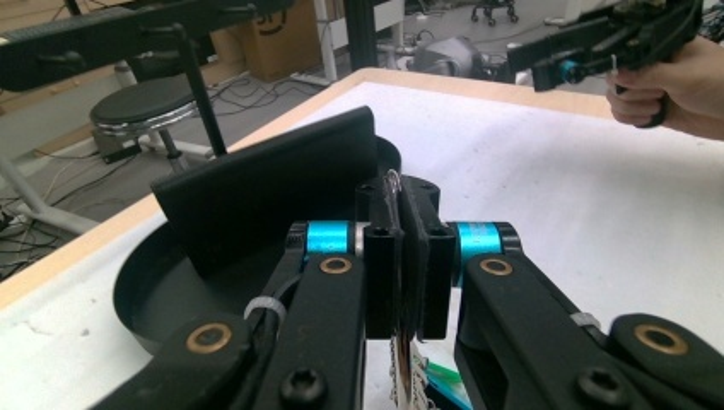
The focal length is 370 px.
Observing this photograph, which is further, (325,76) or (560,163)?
(325,76)

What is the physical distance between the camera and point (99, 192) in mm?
1685

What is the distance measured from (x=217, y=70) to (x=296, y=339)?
9.710ft

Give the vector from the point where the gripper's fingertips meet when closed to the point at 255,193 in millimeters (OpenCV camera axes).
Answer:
(-97, -17, 190)

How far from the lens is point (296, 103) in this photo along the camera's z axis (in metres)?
2.262

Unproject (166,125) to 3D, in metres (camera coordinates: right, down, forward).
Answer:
(-0.534, -0.217, 1.007)

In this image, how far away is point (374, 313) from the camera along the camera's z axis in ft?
0.289

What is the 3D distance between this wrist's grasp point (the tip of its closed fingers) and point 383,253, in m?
0.030

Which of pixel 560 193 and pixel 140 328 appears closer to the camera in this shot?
pixel 140 328

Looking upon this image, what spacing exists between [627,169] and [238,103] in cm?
233.3

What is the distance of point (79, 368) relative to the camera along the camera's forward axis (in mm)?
264

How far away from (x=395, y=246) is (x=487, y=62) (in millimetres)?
2146

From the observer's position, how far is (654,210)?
32.5cm

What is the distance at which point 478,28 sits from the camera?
3052 mm

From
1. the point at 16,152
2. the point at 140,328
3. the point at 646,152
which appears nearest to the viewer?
the point at 140,328

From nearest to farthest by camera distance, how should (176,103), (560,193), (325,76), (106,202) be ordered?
(560,193), (176,103), (106,202), (325,76)

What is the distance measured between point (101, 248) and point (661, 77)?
0.523 m

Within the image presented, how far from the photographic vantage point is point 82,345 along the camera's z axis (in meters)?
0.278

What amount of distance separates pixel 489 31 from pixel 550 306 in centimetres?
337.7

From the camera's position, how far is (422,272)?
0.270 ft

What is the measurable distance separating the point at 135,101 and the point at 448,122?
954 mm

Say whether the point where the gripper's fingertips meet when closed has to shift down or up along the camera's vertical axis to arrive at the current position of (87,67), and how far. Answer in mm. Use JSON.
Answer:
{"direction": "up", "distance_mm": 93}

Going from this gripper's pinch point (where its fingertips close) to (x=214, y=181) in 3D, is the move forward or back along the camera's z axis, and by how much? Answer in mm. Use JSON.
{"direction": "forward", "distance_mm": 166}

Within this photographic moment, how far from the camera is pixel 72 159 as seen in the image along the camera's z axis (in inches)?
77.55

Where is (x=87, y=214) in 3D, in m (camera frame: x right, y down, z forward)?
(-1.162, 0.040, 1.558)

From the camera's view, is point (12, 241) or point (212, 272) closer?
point (212, 272)

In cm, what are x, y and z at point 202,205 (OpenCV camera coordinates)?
(-12.2, 0.1, 28.3)
